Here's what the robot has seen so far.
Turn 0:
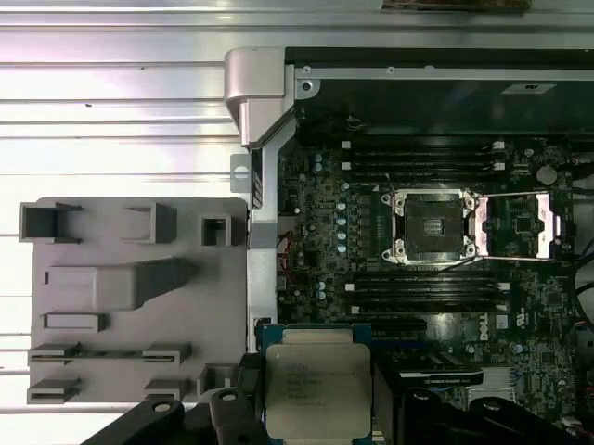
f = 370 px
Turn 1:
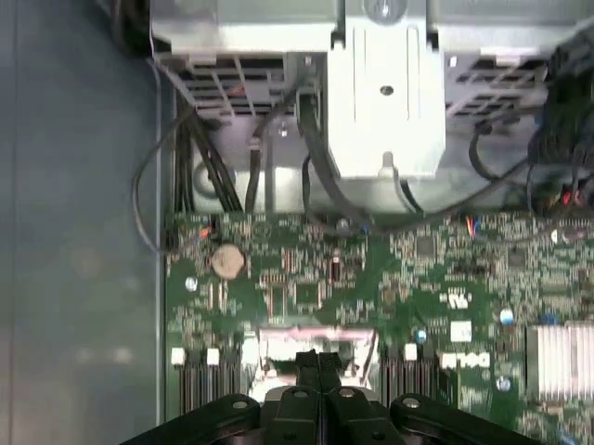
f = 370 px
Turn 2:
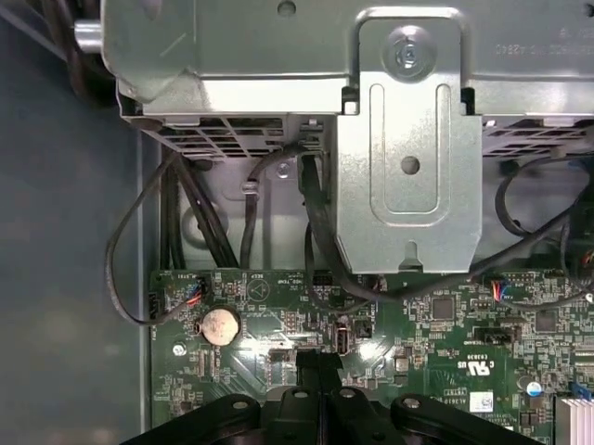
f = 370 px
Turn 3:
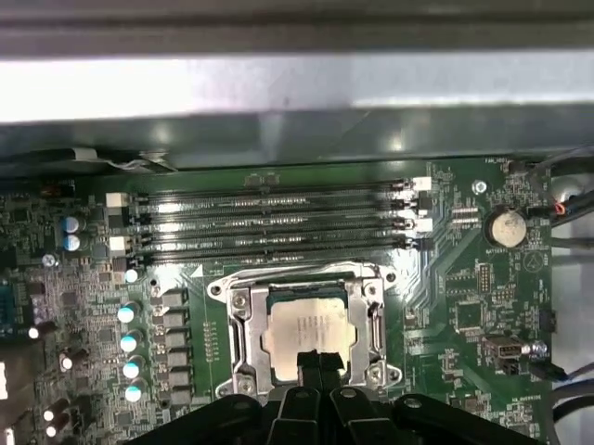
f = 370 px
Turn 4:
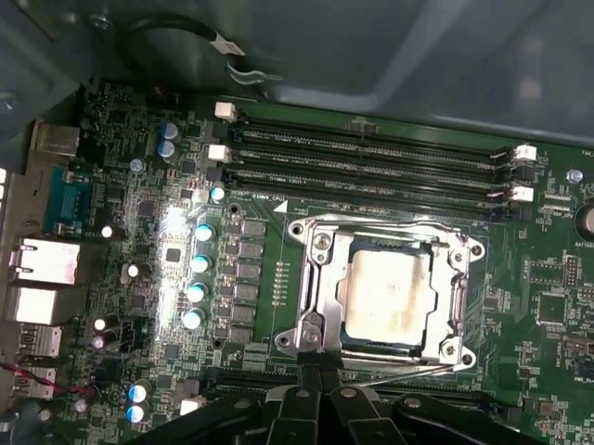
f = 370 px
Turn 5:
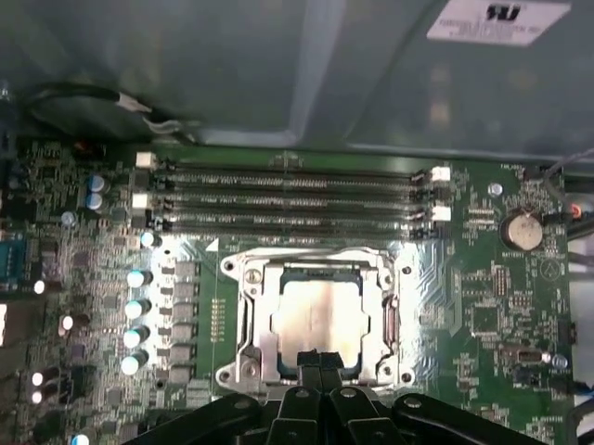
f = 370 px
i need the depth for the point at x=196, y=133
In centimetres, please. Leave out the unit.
19.1
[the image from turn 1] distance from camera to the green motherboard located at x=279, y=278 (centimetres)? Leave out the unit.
23.3
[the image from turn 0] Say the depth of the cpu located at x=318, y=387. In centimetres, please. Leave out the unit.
14.3
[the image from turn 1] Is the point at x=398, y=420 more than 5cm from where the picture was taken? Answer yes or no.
yes
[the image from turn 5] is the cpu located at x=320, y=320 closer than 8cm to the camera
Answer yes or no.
no
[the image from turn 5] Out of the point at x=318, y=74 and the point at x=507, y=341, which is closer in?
point at x=318, y=74
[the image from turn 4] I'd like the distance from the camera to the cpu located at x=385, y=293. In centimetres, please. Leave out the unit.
18.1
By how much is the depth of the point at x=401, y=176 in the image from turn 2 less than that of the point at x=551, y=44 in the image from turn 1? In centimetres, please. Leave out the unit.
3.4
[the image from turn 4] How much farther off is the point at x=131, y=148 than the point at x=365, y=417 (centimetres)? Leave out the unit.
8.4
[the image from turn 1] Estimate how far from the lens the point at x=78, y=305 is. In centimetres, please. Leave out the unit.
14.3
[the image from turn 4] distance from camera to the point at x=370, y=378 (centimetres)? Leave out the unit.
18.4
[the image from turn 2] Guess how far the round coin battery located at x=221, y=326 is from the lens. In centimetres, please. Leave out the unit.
20.0
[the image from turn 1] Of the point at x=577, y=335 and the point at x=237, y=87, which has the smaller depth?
point at x=237, y=87
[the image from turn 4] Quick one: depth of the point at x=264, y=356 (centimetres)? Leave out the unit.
18.3
